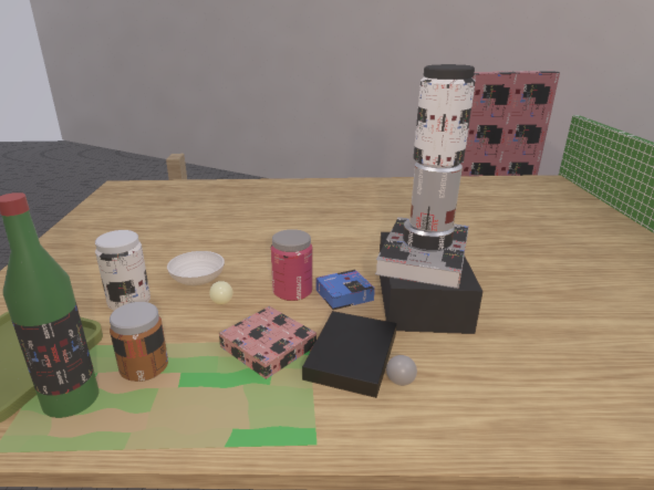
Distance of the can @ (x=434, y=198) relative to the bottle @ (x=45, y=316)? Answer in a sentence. The straight-line distance between the bottle @ (x=45, y=316) and the can @ (x=434, y=198) is 586 mm.
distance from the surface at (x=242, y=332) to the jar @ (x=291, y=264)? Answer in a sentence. Measured in 3D, the distance from the surface at (x=242, y=332) to the jar @ (x=291, y=264) is 161 mm.
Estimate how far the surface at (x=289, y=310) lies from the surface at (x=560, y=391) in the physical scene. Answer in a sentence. The distance separating the surface at (x=560, y=391) and the surface at (x=289, y=310) is roughly 437 mm.
